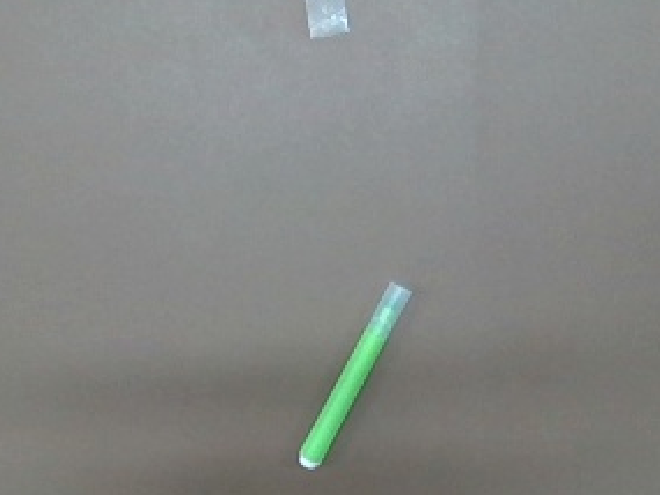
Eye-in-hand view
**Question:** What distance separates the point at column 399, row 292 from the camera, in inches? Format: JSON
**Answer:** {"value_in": 22.4}

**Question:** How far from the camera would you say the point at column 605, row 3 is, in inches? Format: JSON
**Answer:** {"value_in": 22.0}

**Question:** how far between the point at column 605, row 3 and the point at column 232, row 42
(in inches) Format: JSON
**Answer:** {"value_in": 9.0}

